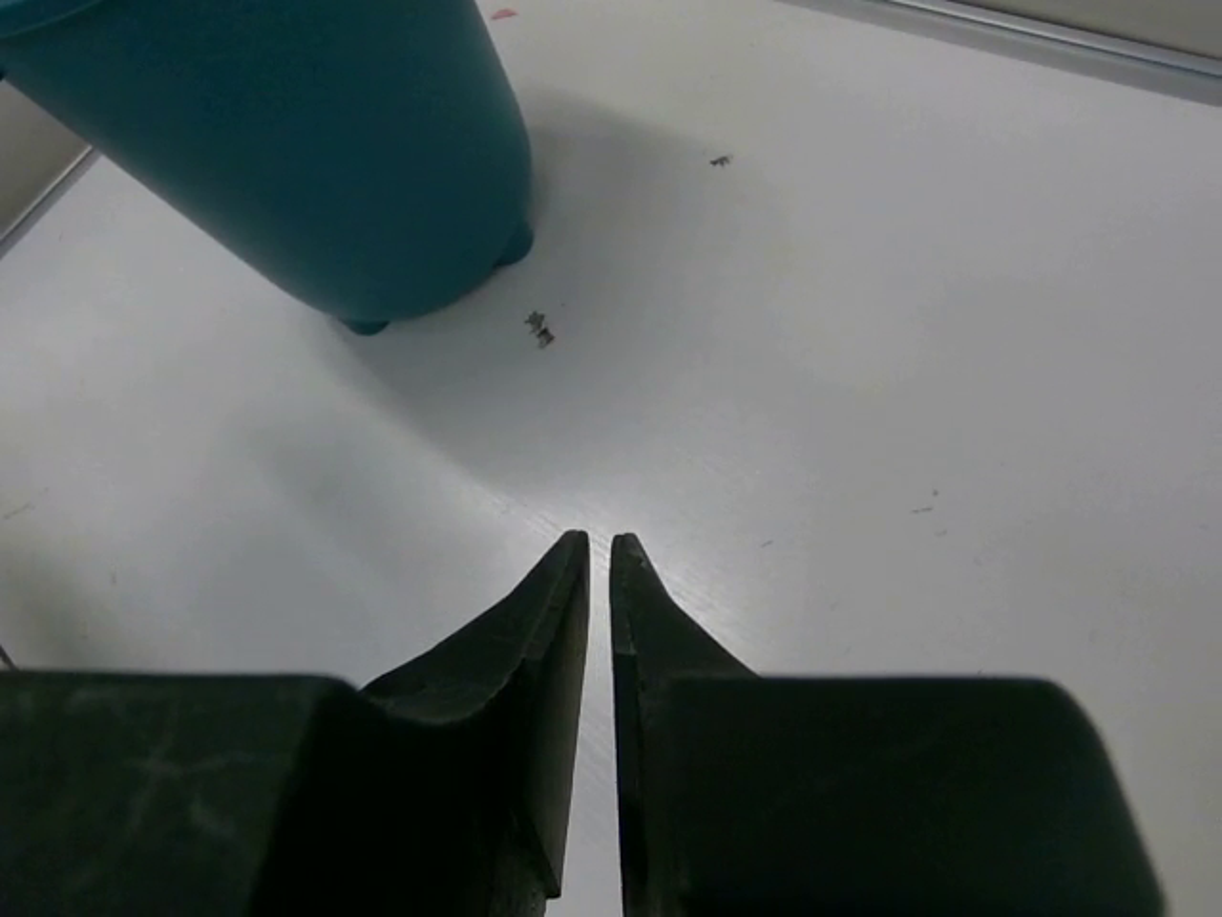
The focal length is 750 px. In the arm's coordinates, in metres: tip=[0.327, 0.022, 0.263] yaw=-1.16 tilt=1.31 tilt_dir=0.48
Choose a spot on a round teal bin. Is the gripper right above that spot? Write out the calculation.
Round teal bin: at (340, 138)
Spot straight below the gripper: (742, 699)
Gap right in the image ~ -0.163 m
Gap up in the image ~ 0.248 m
Image right, in the arm's axes = (cos(yaw), sin(yaw)) = (cos(-1.16), sin(-1.16)) = (0.399, -0.917)
Image up, in the arm's axes = (-sin(yaw), cos(yaw)) = (0.917, 0.399)
Move = gap right * image right + gap up * image up = -0.163 * (0.399, -0.917) + 0.248 * (0.917, 0.399) = (0.162, 0.248) m
Goal = tip + move = (0.327, 0.022) + (0.162, 0.248) = (0.489, 0.270) m
Distance to move = sqrt(0.162**2 + 0.248**2) = 0.296 m
Lined up (within 0.02 m)? 0.296 >= 0.02, so no
